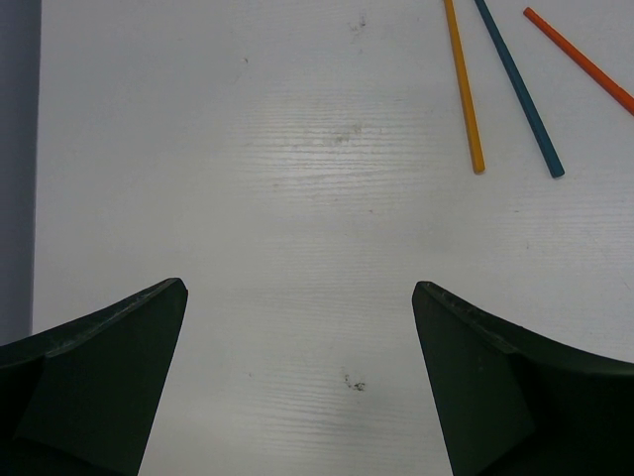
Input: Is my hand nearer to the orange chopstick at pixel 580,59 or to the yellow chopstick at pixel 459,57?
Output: the yellow chopstick
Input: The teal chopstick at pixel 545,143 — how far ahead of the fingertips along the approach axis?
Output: about 14.3 centimeters
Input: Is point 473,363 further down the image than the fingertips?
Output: yes
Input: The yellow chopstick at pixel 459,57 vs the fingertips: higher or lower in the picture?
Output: higher
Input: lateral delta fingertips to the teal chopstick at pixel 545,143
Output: 16.6 centimeters to the right
